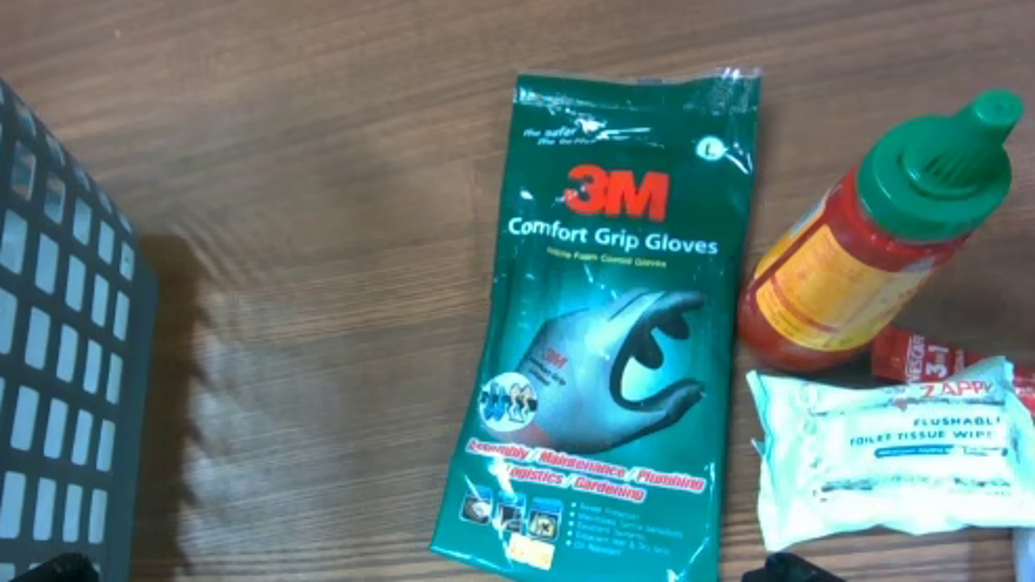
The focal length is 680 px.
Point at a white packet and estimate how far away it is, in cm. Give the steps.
Location: (918, 459)
Edges: (909, 385), (920, 533)
Size in pixels = sqrt((920 - 909)^2 + (533 - 385)^2) = 148 px
Actual size: about 6.6 cm
Depth = focal length * actual size / size in pixels = 680 * 6.6 / 148 = 30.3 cm
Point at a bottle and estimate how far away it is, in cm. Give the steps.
Location: (839, 275)
Edges: (842, 181), (934, 272)
Size in pixels = sqrt((934 - 842)^2 + (272 - 181)^2) = 129 px
Actual size: about 4.7 cm
Depth = focal length * actual size / size in pixels = 680 * 4.7 / 129 = 24.8 cm
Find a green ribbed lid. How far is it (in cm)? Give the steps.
Location: (937, 176)
Edges: (927, 116), (971, 229)
Size in pixels = sqrt((971 - 927)^2 + (229 - 116)^2) = 121 px
Actual size: about 3.8 cm
Depth = focal length * actual size / size in pixels = 680 * 3.8 / 121 = 21.4 cm
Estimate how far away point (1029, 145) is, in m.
0.364
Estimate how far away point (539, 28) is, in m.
0.445
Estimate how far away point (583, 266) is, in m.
0.371
